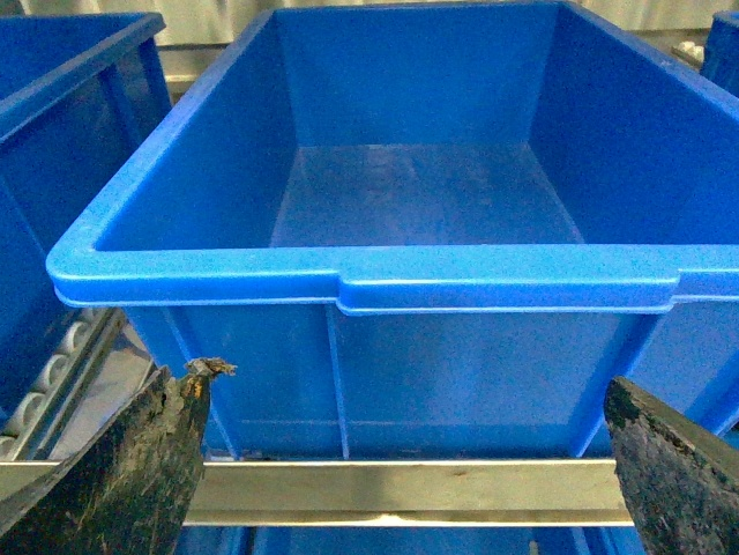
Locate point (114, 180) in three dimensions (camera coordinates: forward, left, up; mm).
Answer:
(213, 118, 47)

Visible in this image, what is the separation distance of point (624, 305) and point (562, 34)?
1.498ft

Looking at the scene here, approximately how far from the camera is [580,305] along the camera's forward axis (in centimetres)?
16.2

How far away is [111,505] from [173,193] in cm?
20.5

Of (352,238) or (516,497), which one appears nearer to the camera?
(516,497)

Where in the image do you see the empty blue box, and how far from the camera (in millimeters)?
(405, 279), 157 millimeters

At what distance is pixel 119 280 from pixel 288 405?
112mm

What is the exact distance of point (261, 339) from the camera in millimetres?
199

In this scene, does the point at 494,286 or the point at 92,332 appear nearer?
the point at 494,286

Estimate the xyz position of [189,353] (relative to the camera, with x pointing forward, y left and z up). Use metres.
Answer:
(0.197, 0.077, -0.031)

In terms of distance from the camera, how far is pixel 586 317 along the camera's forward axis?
18.2 cm

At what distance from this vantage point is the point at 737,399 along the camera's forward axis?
21.9 centimetres

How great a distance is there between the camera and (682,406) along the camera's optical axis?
0.24 meters

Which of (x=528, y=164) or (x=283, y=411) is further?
(x=528, y=164)

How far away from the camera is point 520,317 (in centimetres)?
18.3

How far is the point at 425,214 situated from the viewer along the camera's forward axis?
50.3 cm

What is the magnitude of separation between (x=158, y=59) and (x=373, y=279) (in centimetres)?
53.1

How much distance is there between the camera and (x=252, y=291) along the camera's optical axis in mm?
166
